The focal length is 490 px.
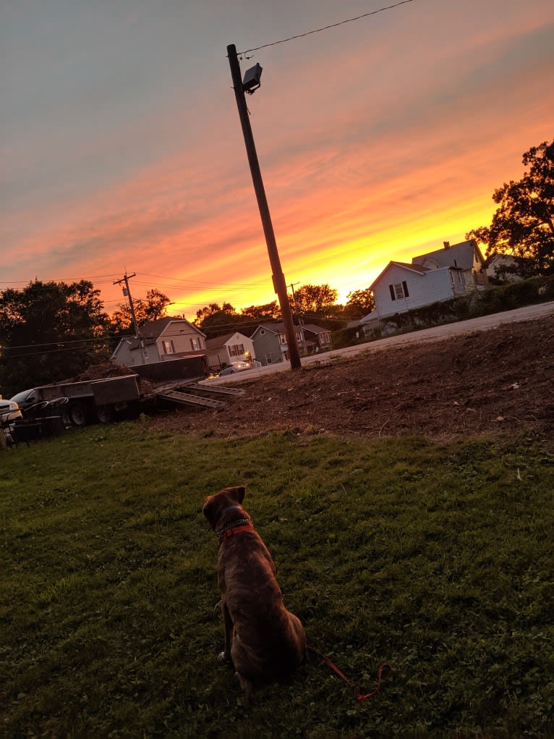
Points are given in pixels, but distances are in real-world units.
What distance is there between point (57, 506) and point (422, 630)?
18.7 feet

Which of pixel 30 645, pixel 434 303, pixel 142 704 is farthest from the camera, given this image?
pixel 434 303

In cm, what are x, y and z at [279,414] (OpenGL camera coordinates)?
(5, -92, -1016)

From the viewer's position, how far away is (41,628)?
411 cm

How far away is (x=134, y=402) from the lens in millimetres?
14000

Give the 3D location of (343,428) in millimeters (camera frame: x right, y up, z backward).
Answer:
(1071, -948, -7996)

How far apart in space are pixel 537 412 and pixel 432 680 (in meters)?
4.30

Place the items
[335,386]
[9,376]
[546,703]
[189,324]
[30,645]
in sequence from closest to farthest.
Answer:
[546,703] → [30,645] → [335,386] → [9,376] → [189,324]

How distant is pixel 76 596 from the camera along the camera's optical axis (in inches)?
177

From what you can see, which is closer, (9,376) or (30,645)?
(30,645)

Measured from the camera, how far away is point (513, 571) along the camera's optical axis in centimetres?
360

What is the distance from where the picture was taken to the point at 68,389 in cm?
1470

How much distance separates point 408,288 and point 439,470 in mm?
48334

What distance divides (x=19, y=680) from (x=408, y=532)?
321cm

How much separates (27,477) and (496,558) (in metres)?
8.38

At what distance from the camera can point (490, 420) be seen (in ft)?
21.1

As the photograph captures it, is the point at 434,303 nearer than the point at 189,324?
Yes

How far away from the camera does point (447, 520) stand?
4469mm

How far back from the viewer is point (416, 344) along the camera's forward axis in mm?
12055

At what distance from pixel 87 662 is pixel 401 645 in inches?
88.4

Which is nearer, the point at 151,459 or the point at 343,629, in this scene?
the point at 343,629

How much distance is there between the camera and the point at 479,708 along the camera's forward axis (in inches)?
101

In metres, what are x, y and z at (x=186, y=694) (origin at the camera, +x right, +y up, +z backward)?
(-0.57, -2.06, -3.13)
